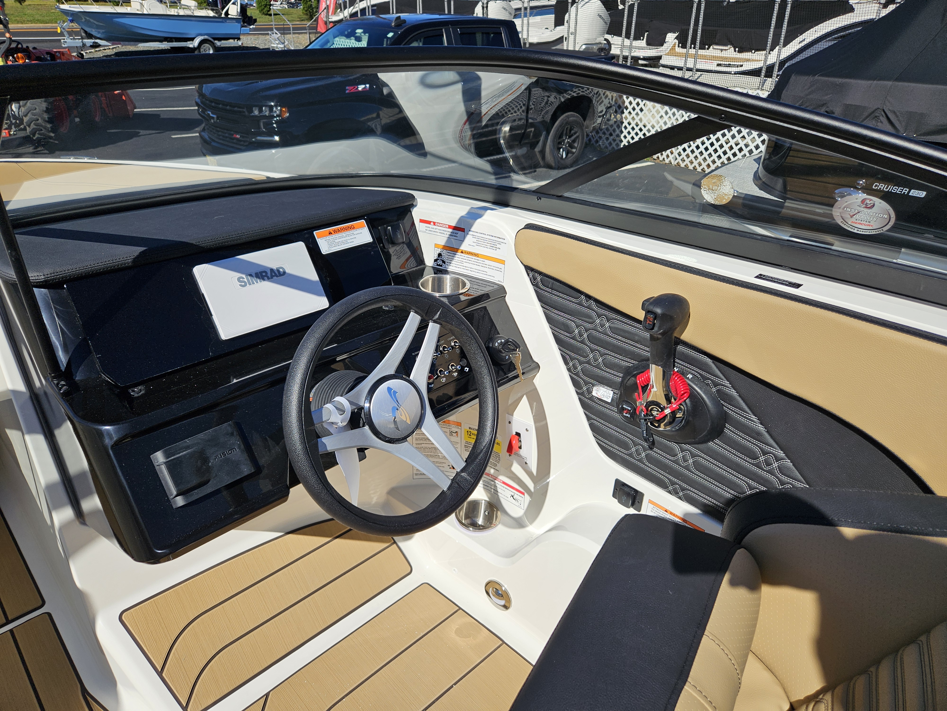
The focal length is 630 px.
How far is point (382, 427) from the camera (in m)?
0.87
